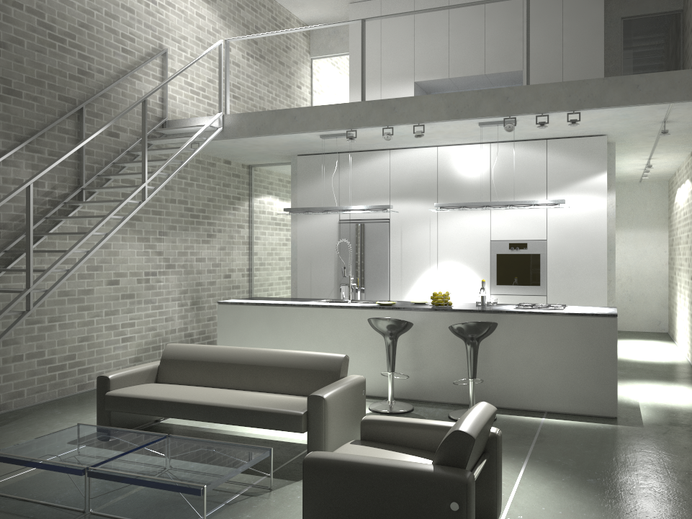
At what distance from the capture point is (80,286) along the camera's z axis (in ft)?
23.3

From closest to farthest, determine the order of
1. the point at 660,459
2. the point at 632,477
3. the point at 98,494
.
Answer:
1. the point at 98,494
2. the point at 632,477
3. the point at 660,459

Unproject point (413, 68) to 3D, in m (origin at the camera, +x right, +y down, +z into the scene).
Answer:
(1.15, -3.25, 10.84)

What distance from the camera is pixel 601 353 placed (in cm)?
599

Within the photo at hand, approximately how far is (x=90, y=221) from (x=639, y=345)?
8.87 metres

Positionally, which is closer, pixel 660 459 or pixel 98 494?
pixel 98 494

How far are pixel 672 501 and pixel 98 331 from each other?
19.6 feet

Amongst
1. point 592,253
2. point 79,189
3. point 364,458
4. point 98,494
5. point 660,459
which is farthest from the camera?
point 592,253

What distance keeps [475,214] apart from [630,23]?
4816 millimetres

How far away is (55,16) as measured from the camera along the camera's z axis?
677 centimetres

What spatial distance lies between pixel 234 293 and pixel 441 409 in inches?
183

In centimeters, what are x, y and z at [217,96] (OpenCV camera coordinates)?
(-192, -244, 953)

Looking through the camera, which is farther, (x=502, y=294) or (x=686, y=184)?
(x=686, y=184)

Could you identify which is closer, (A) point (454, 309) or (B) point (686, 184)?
(A) point (454, 309)

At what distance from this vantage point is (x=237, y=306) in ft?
24.7

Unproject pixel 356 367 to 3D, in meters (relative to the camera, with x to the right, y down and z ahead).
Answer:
(0.12, 1.17, 6.94)

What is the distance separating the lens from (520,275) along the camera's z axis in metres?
8.11

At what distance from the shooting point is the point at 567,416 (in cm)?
605

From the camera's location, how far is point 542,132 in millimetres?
7596

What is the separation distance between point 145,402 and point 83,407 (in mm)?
1769

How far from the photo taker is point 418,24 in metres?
10.8

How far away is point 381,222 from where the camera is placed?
8792 millimetres

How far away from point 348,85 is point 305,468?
1010 centimetres
